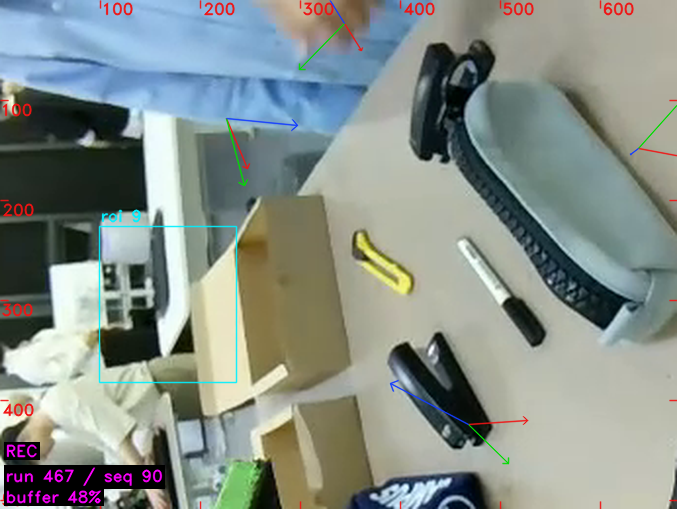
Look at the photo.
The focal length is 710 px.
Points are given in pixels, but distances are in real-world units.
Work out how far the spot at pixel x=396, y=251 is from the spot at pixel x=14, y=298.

Roughly 556.2 centimetres

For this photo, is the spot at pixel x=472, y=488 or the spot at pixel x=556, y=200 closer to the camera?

The spot at pixel x=556, y=200

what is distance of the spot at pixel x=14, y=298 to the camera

Roughly 557.4 centimetres

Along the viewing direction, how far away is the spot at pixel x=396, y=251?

Roughly 77.6 centimetres

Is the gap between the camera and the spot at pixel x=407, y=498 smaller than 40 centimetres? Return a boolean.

False

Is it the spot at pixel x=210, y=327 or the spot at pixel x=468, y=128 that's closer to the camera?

The spot at pixel x=468, y=128

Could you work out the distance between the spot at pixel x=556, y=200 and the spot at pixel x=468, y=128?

Roughly 8.4 centimetres

